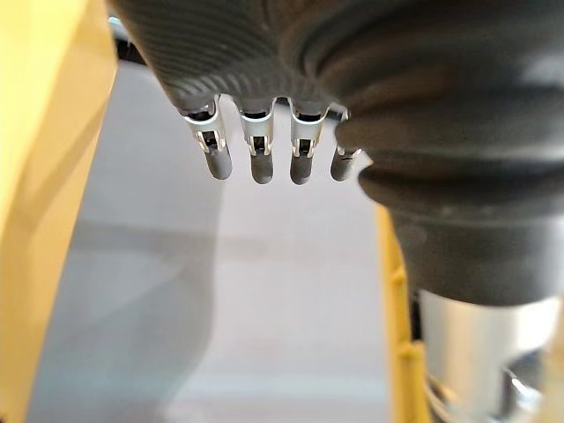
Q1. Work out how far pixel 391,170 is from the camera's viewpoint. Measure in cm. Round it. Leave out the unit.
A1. 6

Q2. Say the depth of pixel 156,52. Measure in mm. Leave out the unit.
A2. 68

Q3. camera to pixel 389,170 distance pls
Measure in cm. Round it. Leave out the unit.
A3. 6

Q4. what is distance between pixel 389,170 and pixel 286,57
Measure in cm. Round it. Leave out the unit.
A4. 4

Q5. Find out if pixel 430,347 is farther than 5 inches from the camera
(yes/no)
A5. No

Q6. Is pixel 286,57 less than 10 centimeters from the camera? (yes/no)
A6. Yes

